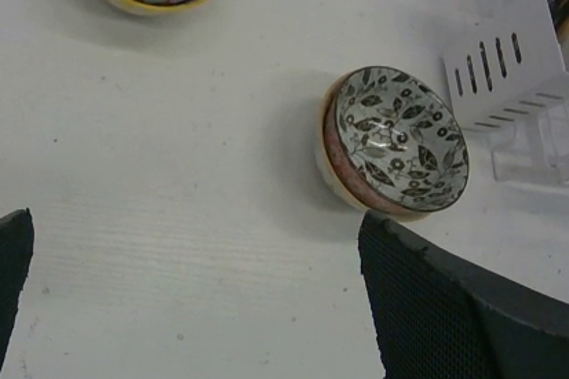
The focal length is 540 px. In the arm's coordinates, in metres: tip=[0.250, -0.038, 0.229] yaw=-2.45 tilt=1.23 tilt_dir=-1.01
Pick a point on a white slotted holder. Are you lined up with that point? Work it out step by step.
White slotted holder: at (507, 72)
Going straight down, the gripper lands at: (86, 313)
Gap right in the picture ≈ 0.314 m
Gap up in the picture ≈ 0.194 m
Picture right, in the arm's axes = (cos(yaw), sin(yaw)) = (cos(-2.45), sin(-2.45)) = (-0.770, -0.638)
Picture up, in the arm's axes = (-sin(yaw), cos(yaw)) = (0.638, -0.770)
Move = gap right × picture right + gap up × picture up = 0.314 × (-0.770, -0.638) + 0.194 × (0.638, -0.770) = (-0.118, -0.350) m
Goal = tip + move = (0.250, -0.038) + (-0.118, -0.350) = (0.132, -0.388) m
Distance to move = √((-0.118)² + (-0.350)²) = 0.369 m
Lined up (within 0.02 m)? 0.369 ≥ 0.02, so no
